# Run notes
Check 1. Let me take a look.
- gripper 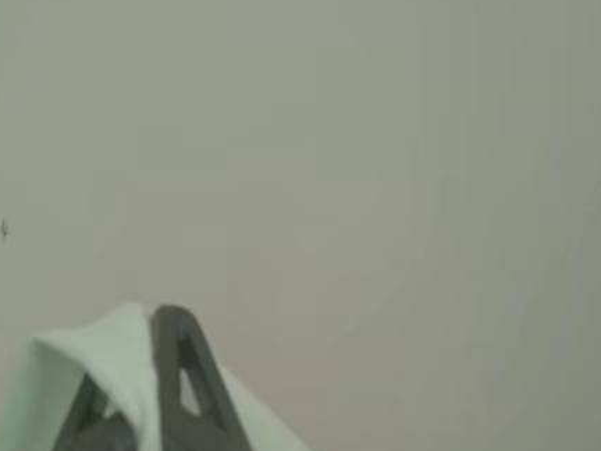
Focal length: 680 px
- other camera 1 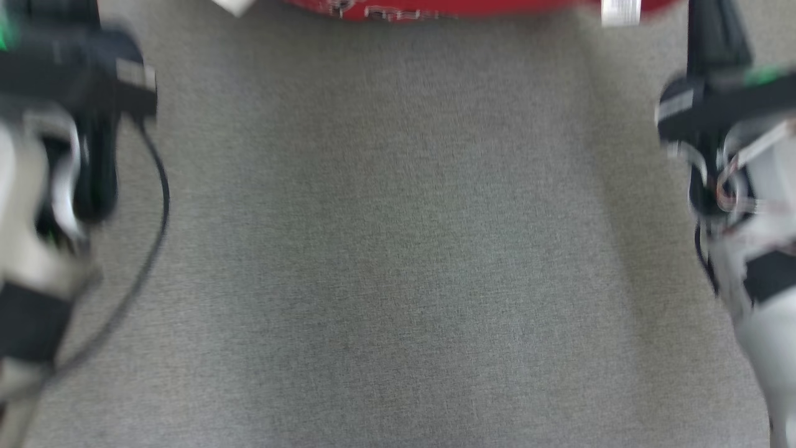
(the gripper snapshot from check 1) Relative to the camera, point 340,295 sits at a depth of 48.1 cm.
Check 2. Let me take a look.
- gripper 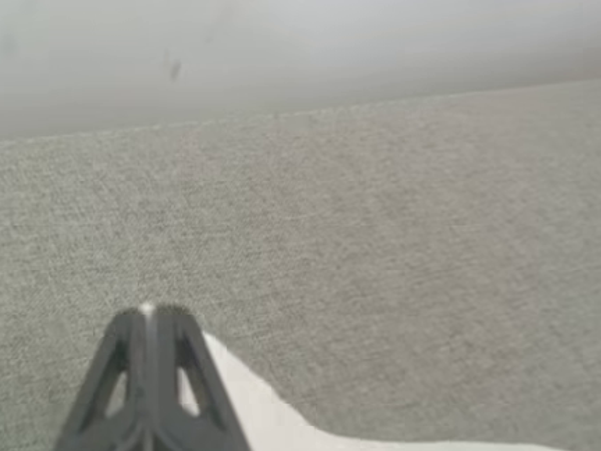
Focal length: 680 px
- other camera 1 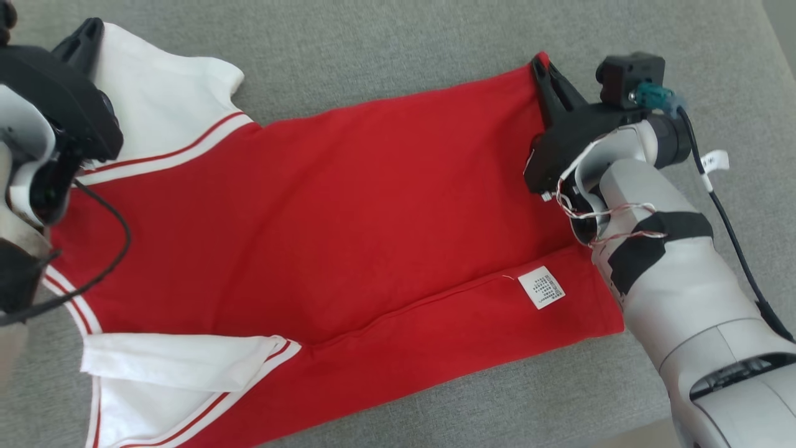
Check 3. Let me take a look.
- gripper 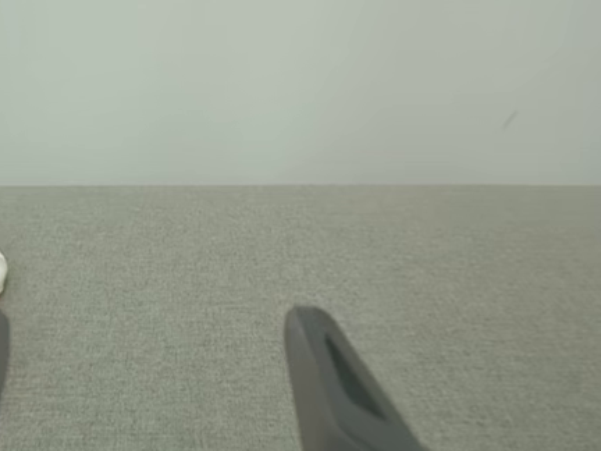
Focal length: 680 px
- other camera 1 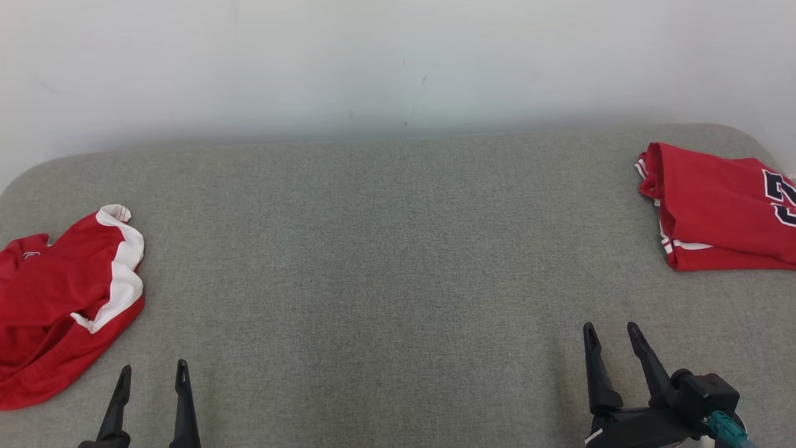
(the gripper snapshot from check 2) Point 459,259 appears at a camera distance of 22.5 cm.
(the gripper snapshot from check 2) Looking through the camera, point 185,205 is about 19.7 cm away.
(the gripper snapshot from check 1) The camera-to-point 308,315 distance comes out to 46.9 cm.
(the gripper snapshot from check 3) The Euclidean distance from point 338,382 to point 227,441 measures 16.0 cm.
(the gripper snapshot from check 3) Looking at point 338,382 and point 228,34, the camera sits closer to point 338,382.
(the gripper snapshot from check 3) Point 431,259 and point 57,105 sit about 38.8 cm from each other.
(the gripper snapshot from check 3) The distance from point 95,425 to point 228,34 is 43.5 cm.
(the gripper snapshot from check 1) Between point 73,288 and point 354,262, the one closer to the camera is point 73,288.
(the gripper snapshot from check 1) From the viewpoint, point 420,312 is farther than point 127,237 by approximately 12.4 cm.
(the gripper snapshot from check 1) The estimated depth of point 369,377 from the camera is 50.4 cm.
